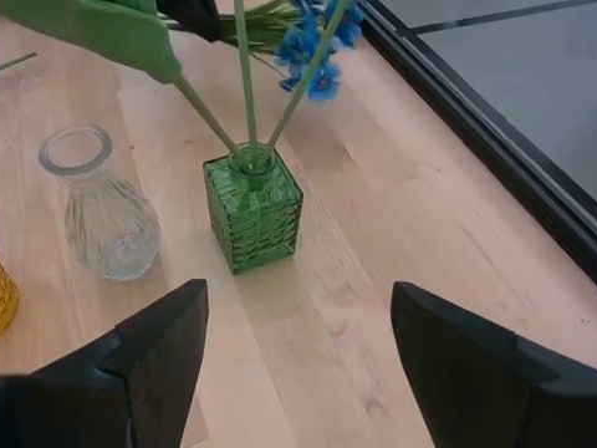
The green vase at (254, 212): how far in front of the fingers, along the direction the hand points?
0.138 meters
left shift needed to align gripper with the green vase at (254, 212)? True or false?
True
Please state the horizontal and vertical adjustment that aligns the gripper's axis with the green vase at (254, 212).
Left 0.018 meters / down 0.023 meters
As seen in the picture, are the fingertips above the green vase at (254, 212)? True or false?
False
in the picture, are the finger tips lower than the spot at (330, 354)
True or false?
False
